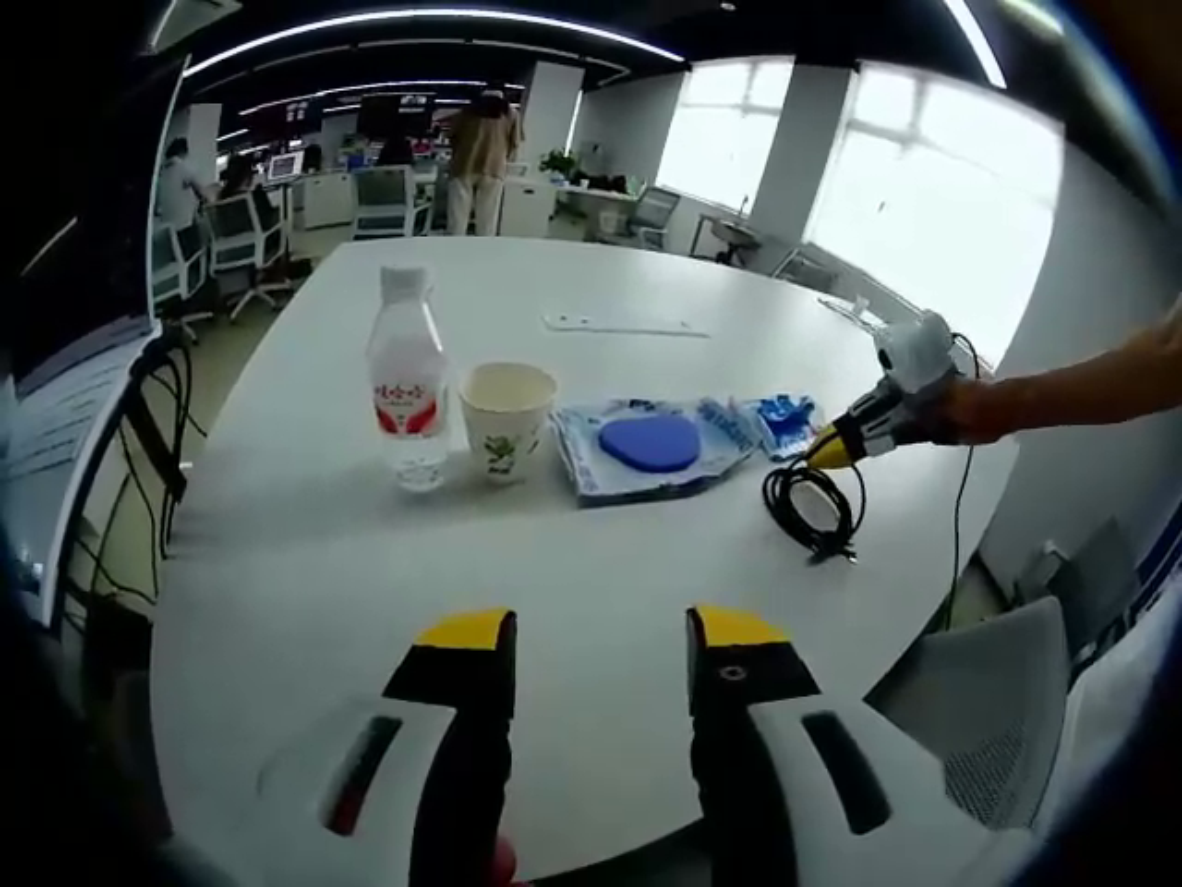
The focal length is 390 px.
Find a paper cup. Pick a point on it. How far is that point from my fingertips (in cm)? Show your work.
Where the fingertips would meet: at (594, 591), depth ~ 12.4 cm
Paper cup: at (506, 398), depth ~ 31.0 cm
Forward = object depth - fingertip depth = 31.0 - 12.4 = 18.6 cm
Right of the fingertips ~ -7.5 cm
Down from the fingertips ~ -8.5 cm
Straight-line distance = sqrt(forward**2 + right**2 + down**2) = sqrt(18.6**2 + (-7.5)**2 + (-8.5)**2) = 21.8 cm
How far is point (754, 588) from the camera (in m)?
0.28
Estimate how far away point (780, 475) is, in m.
0.38
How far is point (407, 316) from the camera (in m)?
0.20
